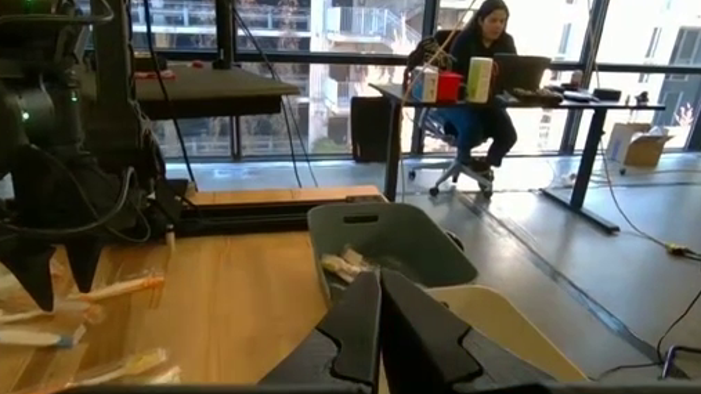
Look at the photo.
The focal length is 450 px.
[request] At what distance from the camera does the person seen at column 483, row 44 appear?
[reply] 8.5 feet.
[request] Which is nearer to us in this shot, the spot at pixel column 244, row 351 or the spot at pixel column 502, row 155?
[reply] The spot at pixel column 244, row 351.
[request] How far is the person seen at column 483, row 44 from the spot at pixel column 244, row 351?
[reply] 8.4 feet.
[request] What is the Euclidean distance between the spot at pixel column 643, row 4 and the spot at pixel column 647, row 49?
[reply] 1.3 feet.
